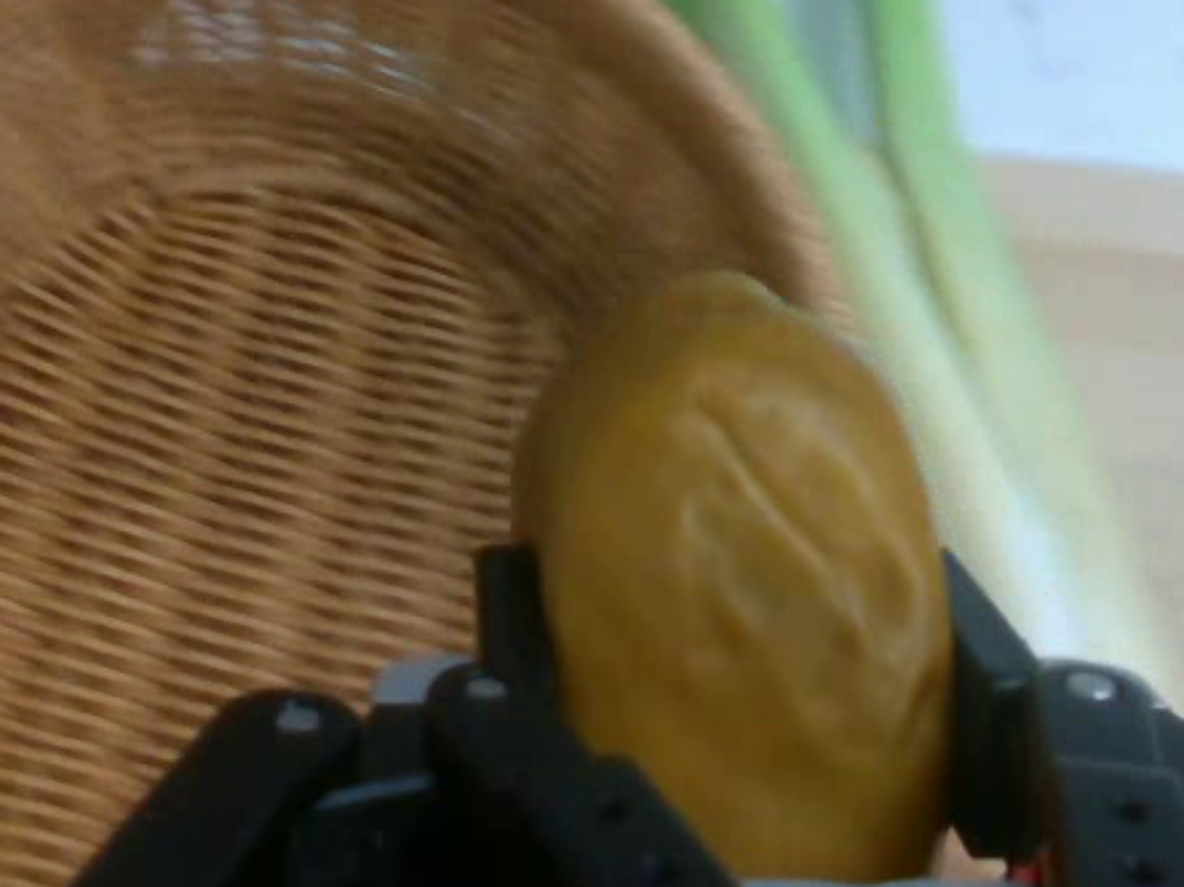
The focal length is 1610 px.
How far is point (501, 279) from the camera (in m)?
0.368
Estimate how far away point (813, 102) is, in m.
0.361
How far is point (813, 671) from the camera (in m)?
0.149
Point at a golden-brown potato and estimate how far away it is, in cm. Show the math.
Position in the image: (744, 565)
Edge pixels: (553, 643), (937, 539)
Apparent span = √((937 − 553)² + (643 − 539)²) = 398 px
Actual span ≈ 3.9 cm
Depth = focal length × actual span ÷ apparent span = 1610 × 3.9 ÷ 398 = 15.8 cm
